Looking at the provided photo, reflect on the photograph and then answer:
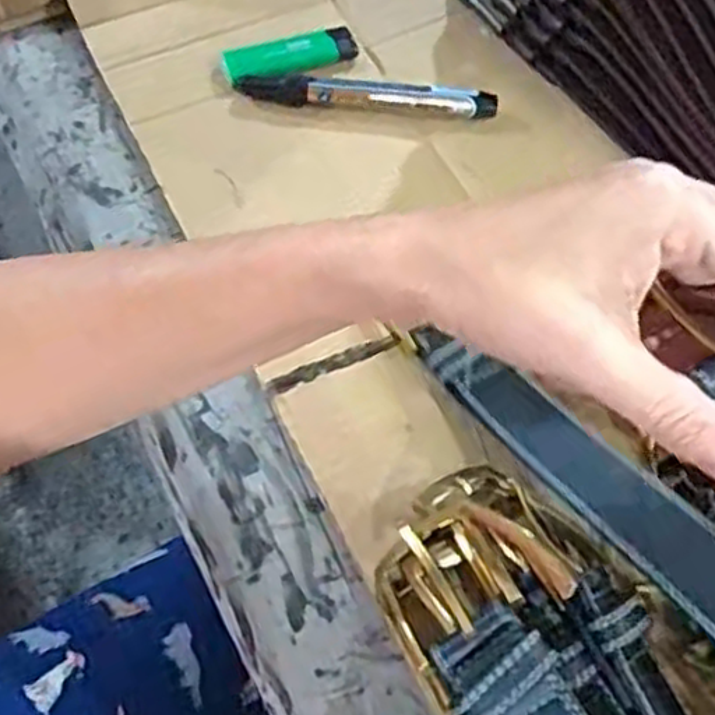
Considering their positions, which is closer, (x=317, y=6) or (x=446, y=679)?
(x=446, y=679)

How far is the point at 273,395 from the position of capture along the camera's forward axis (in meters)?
0.430

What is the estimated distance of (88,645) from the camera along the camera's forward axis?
49.3cm

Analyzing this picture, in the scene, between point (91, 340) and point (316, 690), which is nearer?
point (91, 340)

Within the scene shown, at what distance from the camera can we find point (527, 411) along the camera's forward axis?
0.401m

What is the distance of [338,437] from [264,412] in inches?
1.46

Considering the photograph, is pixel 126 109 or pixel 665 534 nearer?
pixel 665 534

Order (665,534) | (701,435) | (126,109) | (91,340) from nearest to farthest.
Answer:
(701,435) < (91,340) < (665,534) < (126,109)

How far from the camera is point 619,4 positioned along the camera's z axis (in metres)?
0.476

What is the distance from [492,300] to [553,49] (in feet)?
0.992

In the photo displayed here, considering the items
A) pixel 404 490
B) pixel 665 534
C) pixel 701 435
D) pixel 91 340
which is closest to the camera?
pixel 701 435

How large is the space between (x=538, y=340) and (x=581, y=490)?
0.129m

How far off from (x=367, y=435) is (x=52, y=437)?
14.4 cm

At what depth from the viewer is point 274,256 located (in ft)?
0.976

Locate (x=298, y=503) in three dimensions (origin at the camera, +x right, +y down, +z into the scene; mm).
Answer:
(-26, 64, 411)

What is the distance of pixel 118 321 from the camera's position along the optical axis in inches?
12.48

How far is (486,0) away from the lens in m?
0.567

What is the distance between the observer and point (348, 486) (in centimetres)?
40.9

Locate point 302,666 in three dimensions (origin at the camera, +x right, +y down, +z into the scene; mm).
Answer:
(-22, 122, 379)

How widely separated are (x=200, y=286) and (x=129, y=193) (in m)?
0.207

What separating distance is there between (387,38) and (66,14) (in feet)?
0.651

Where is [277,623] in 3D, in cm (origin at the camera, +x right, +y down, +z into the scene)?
(-3.3, 10.8, 38.7)

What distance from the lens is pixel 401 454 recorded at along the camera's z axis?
0.421 meters
